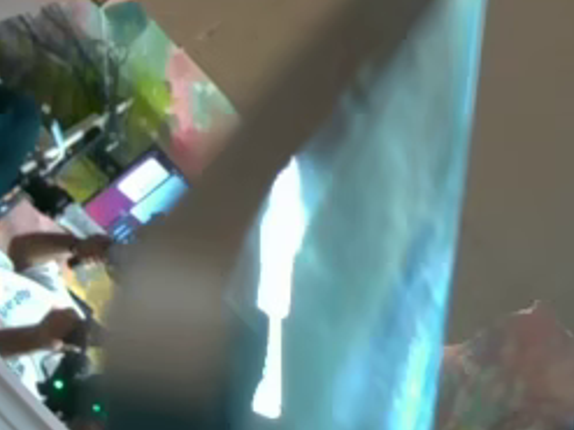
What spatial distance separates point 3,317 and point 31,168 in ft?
1.453

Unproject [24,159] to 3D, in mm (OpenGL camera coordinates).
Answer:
(-635, 142, -1976)

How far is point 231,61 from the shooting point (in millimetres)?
952

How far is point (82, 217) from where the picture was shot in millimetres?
2310

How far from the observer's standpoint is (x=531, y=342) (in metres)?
2.799

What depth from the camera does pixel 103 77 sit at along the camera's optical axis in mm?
2567

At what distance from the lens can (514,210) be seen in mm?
927

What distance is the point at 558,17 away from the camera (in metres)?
0.801

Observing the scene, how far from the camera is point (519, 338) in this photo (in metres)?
2.802

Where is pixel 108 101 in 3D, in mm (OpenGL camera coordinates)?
(-574, 378, -2577)

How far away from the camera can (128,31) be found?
2.627 metres

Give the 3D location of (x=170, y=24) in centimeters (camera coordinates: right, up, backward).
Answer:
(-14.0, 23.7, -95.5)

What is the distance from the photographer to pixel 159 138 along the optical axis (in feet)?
9.023
